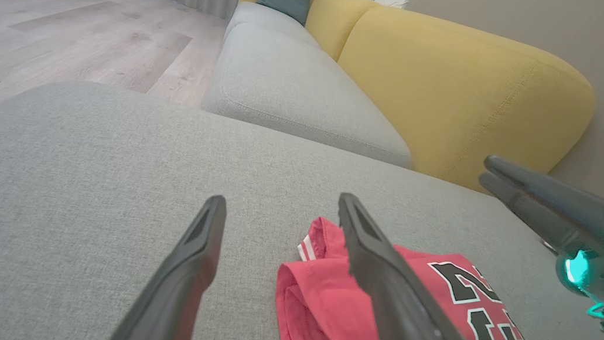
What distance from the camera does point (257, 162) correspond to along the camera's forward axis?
36.5 cm

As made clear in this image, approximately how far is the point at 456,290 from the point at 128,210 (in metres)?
0.29

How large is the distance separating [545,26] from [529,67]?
0.45m

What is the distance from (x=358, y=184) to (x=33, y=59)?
1.42m

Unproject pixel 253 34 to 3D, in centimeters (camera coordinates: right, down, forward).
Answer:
(-20.1, -55.6, 117.8)

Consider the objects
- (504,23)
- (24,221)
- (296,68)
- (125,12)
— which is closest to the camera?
(24,221)

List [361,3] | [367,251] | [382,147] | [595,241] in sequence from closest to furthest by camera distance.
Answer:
[367,251]
[595,241]
[382,147]
[361,3]

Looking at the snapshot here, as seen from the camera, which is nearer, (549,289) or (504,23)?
(549,289)

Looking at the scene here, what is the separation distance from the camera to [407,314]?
0.06m

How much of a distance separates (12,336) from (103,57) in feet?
5.14

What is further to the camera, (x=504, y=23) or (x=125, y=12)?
(x=125, y=12)

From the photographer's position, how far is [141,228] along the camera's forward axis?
0.22 metres

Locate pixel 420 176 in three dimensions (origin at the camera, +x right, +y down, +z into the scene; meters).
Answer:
(0.224, 0.013, 0.557)

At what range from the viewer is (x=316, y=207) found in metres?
0.33

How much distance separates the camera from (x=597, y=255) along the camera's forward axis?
0.545 feet

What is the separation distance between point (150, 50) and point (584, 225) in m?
1.95

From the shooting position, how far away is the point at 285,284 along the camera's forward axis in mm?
219

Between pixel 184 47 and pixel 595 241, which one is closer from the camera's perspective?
pixel 595 241

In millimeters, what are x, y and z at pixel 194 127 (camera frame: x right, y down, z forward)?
(-150, -59, 389)

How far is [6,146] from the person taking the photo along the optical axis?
0.792 ft

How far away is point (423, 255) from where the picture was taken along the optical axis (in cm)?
32.1

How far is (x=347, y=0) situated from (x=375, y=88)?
0.98 metres

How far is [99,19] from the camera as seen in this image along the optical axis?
1.74m
